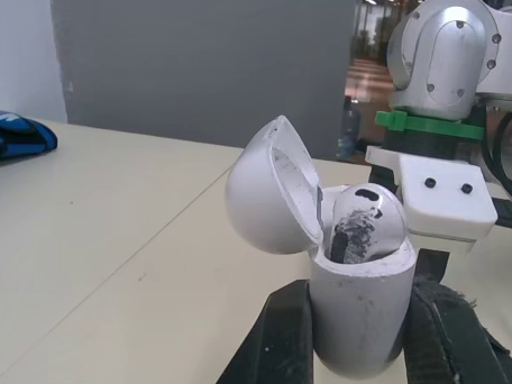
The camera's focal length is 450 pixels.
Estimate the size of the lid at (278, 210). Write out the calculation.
Real size ≈ 2.2 cm
Edges: (252, 140), (295, 253)
Size in pixels = √((295 − 252)² + (253 − 140)²) = 121 px
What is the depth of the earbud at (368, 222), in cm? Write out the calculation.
Real size ≈ 1.4 cm
Edges: (368, 184), (368, 261)
Size in pixels = 261 − 184 = 77 px
Depth = focal length × real size ÷ size in pixels = 450 × 1.4 ÷ 77 = 8.2 cm
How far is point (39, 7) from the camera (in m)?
0.70
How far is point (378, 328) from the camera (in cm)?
8.0
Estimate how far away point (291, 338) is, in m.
0.07
